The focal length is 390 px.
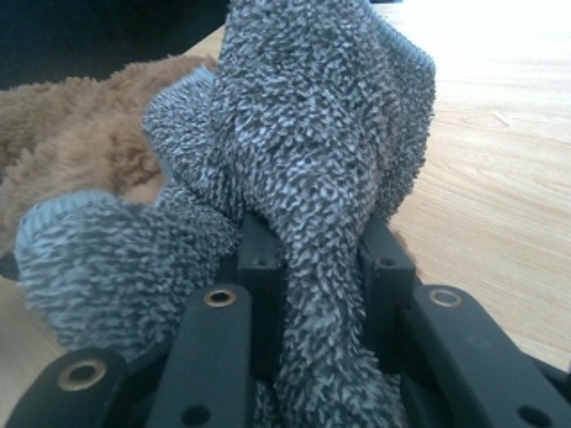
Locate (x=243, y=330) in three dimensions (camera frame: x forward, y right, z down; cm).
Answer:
(6.1, -0.7, 1.9)

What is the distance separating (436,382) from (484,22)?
1.392ft

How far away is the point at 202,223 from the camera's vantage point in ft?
0.305

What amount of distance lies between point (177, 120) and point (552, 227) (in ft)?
0.676

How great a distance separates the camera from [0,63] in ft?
3.233

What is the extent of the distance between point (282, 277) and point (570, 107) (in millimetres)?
289

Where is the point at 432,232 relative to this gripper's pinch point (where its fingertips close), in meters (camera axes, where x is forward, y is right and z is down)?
(0.120, 0.081, 0.005)

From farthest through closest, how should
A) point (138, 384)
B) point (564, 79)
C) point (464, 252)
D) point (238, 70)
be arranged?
1. point (564, 79)
2. point (464, 252)
3. point (238, 70)
4. point (138, 384)

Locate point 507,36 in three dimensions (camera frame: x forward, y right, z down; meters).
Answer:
(0.354, 0.201, -0.161)

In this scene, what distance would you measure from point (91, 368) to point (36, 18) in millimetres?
1241

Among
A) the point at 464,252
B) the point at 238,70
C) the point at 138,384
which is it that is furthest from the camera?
the point at 464,252

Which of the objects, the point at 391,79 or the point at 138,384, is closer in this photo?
the point at 138,384

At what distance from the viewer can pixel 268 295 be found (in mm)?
74

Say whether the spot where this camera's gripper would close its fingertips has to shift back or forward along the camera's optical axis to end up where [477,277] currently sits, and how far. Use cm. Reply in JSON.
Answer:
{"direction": "forward", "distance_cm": 9.2}

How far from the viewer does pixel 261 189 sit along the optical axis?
0.278 ft

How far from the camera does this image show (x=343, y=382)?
0.233ft

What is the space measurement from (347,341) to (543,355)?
145 mm

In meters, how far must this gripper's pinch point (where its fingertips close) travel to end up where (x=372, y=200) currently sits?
0.029

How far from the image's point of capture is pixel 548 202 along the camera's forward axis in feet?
0.733

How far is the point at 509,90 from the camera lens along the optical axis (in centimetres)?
30.2

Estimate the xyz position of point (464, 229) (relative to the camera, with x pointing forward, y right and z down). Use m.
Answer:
(0.228, 0.104, 0.009)

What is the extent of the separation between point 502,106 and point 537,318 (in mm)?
175

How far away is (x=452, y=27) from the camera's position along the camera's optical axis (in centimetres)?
39.7

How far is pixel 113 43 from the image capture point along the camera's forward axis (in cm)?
111.9

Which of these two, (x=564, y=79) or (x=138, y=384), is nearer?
(x=138, y=384)

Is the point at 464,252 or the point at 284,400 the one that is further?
the point at 464,252

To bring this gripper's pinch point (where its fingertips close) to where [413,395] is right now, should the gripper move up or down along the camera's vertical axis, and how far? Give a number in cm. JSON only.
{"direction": "down", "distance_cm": 2.5}
